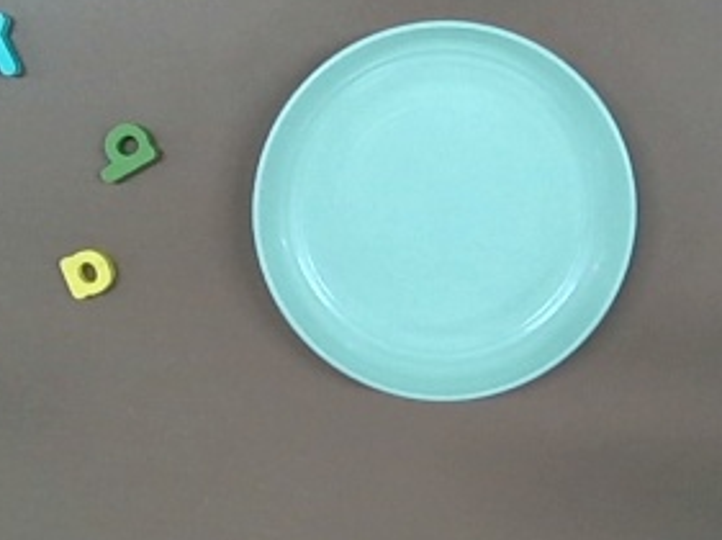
distance from the surface at (235, 88) to the surface at (517, 505) is roughly 11.1 in
The surface at (517, 505) lies at roughly 22.3 in from the camera.
From the lens, the surface at (111, 363) is about 22.4 in away.
The estimated distance from the surface at (710, 37) to the surface at (111, 363) is 14.7 in.
Taking depth into account, the surface at (319, 243) and the surface at (494, 34) are 5.6 in apart.
